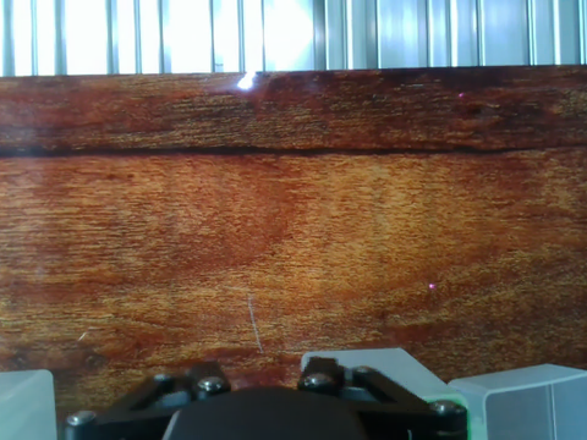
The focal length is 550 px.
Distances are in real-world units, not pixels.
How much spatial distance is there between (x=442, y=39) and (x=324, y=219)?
0.542 ft

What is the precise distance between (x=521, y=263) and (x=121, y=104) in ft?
1.080

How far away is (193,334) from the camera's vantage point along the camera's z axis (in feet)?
1.381

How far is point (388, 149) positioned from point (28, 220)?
280mm

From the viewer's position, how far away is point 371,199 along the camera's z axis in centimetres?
42.6

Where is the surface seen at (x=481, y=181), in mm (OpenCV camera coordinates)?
(144, -30, 429)

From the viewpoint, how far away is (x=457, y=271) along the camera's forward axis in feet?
1.407

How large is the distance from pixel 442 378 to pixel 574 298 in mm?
118

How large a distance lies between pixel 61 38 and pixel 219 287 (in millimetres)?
226

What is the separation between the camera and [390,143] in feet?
1.399

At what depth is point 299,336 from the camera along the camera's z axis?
16.70 inches

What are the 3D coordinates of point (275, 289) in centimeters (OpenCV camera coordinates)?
(-1.4, 5.3, 42.3)

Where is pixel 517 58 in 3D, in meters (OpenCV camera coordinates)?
(0.172, -0.125, 0.432)

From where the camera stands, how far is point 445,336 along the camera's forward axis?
1.407 ft

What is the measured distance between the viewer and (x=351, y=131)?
0.425 meters

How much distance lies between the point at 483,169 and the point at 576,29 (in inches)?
5.11

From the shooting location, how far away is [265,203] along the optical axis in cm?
42.3

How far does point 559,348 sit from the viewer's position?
0.432 m
